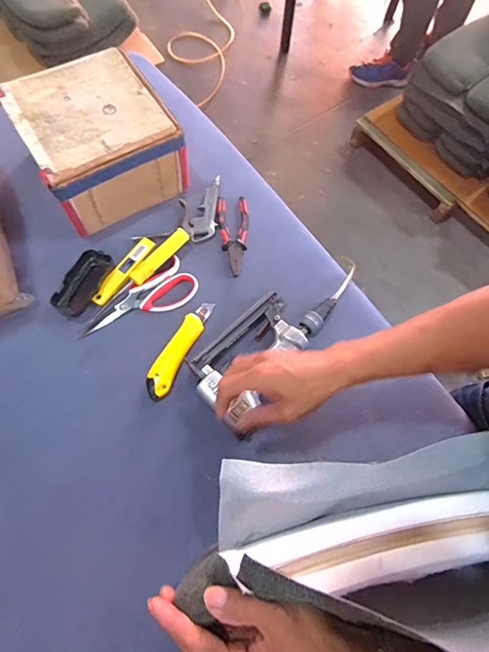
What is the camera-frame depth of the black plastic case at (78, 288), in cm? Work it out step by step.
Edges: (102, 251), (61, 314)
Actual size across the line of sight ≈ 11.6 cm
Size in pixels = √((102 − 61)² + (314 − 251)²) = 75 px
Focal length ≈ 400 px
Distance = focal length × actual size / size in pixels = 400 × 11.6 / 75 = 61.9 cm
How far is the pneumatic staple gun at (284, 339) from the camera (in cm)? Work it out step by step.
Edges: (208, 406), (331, 296)
Actual size across the line of sight ≈ 24.0 cm
Size in pixels = √((331 − 208)² + (406 − 296)²) = 165 px
Distance = focal length × actual size / size in pixels = 400 × 24.0 / 165 = 58.2 cm
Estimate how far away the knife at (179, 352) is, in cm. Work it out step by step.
Edges: (203, 303), (150, 398)
Actual size across the line of sight ≈ 16.1 cm
Size in pixels = √((203 − 150)² + (398 − 303)²) = 109 px
Distance = focal length × actual size / size in pixels = 400 × 16.1 / 109 = 59.1 cm
